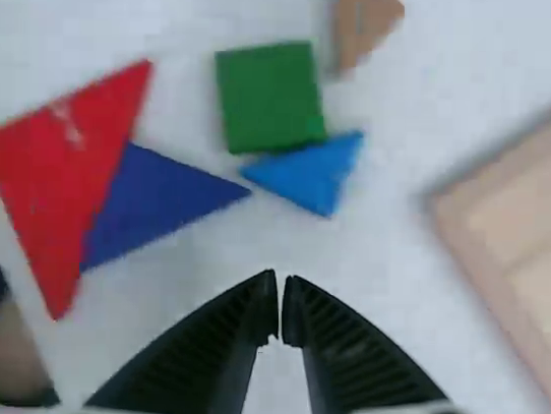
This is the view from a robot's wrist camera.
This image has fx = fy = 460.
<question>what is distance of pixel (365, 287) to the camera
Report lengths in cm.</question>
<answer>About 17.0 cm</answer>
<question>Give the depth of pixel (84, 337) relative to the camera. Report lengths in cm.</question>
<answer>About 17.3 cm</answer>
<question>Tell me the distance from the viewpoint to pixel (492, 360). Report lengths in cm.</question>
<answer>About 16.6 cm</answer>
<question>Estimate depth: pixel (524, 97). Report lengths in cm.</question>
<answer>About 17.2 cm</answer>
